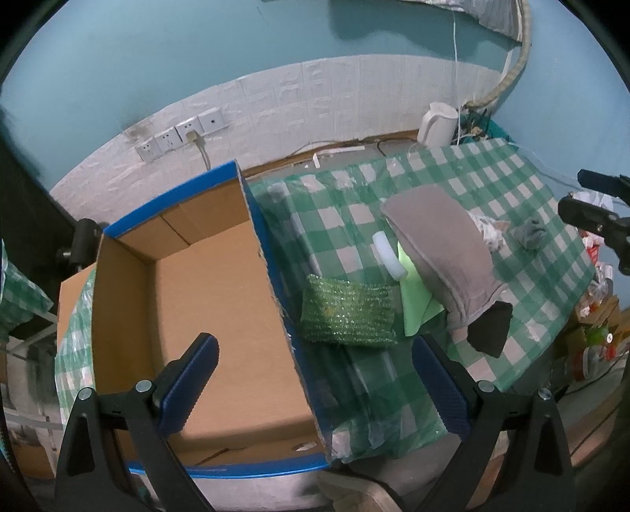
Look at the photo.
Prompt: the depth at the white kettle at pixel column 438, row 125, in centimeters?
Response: The white kettle at pixel column 438, row 125 sits about 69.8 centimeters away.

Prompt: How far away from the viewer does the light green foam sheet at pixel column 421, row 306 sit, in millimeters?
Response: It's about 274 millimeters away.

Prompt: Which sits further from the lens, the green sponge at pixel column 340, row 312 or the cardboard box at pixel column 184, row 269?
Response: The cardboard box, by depth.

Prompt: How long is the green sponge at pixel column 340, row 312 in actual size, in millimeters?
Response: close to 106 millimeters

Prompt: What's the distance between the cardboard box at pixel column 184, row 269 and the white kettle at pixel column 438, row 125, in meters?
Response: Straight line: 0.918 meters.

